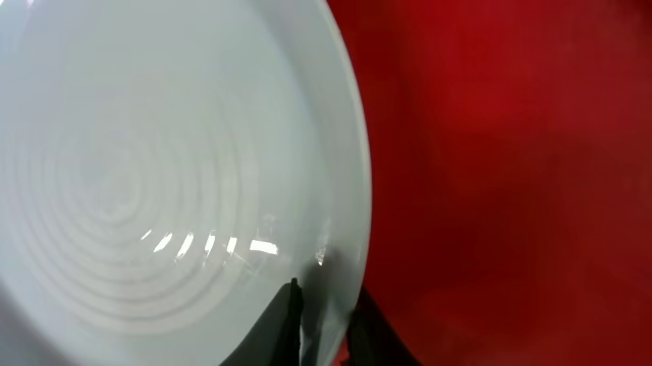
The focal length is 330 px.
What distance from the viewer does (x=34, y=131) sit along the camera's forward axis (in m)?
0.132

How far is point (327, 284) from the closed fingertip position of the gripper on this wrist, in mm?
6

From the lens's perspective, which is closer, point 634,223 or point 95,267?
point 634,223

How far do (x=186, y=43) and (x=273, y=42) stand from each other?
0.109ft

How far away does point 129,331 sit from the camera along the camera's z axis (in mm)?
133

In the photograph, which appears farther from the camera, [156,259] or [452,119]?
[156,259]

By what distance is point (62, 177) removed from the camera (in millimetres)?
132

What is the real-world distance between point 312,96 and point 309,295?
0.204 ft

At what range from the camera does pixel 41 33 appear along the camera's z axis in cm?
12.6

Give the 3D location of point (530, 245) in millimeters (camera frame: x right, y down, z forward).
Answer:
(53, 16, 86)

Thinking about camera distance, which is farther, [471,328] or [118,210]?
[118,210]

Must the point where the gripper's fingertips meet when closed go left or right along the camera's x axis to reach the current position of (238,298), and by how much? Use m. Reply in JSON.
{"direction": "left", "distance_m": 0.031}

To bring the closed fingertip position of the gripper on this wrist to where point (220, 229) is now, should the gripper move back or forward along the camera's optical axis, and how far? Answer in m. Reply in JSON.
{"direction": "forward", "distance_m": 0.023}

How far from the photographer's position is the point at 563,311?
8.6 centimetres

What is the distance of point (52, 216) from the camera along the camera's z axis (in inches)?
5.35

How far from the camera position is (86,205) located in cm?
13.1

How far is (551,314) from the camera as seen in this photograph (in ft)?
0.283

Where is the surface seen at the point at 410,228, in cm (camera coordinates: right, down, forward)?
(2.4, 1.3, 9.4)

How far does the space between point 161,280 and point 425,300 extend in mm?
98

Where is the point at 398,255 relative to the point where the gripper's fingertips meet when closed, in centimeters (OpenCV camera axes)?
(2.2, -1.3, 0.0)

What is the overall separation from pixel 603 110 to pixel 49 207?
19.2 cm

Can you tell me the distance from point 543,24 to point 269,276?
107mm

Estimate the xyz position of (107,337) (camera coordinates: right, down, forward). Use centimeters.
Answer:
(-9.1, 6.4, 13.7)

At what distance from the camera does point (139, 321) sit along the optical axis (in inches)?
5.18

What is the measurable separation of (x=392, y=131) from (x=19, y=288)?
0.171 m
